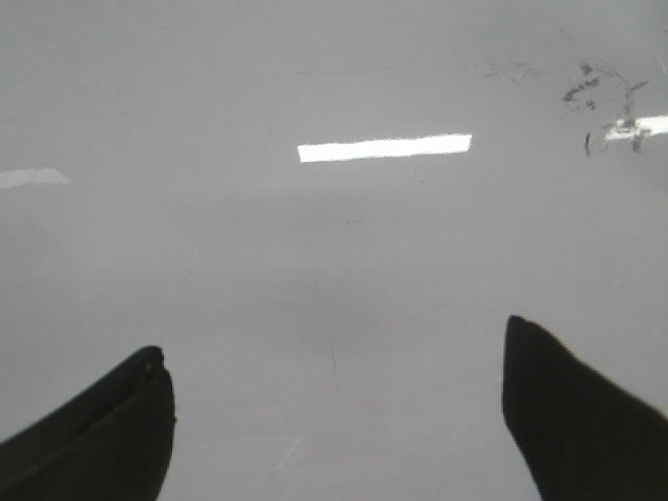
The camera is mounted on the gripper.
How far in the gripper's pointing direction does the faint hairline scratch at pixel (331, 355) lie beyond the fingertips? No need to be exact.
about 8 inches
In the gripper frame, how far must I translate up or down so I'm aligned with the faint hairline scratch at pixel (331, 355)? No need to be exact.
down by 5 inches
